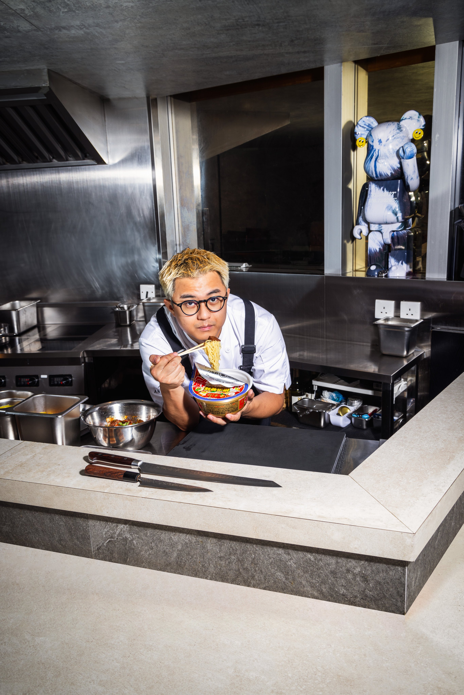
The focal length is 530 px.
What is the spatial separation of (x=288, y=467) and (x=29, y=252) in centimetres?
306

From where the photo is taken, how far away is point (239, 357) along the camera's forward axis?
6.64 ft

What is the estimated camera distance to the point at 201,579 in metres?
1.13

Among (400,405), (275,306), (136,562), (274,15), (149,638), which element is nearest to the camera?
(149,638)

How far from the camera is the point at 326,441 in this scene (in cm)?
141

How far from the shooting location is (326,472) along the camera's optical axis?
1.24 m

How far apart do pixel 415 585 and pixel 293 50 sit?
93.5 inches

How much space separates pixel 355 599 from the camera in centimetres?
103

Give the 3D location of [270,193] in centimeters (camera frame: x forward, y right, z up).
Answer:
(326, 24, 95)

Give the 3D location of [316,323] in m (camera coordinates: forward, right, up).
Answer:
(3.07, 0.49, 0.14)

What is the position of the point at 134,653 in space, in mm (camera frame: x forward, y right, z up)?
(954, -176, -550)

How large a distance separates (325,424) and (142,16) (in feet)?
6.52

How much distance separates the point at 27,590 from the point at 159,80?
274 cm

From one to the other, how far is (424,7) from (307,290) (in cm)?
147

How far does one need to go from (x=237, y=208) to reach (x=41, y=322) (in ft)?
5.21

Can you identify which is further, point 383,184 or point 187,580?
point 383,184

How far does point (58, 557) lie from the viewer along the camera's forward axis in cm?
124

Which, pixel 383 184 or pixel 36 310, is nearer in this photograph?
pixel 383 184

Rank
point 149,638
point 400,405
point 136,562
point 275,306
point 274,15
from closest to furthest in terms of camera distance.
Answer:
1. point 149,638
2. point 136,562
3. point 274,15
4. point 400,405
5. point 275,306

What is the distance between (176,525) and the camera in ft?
3.58

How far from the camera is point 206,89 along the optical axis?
3484 mm

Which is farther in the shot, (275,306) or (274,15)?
(275,306)

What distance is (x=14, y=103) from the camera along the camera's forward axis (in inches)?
111
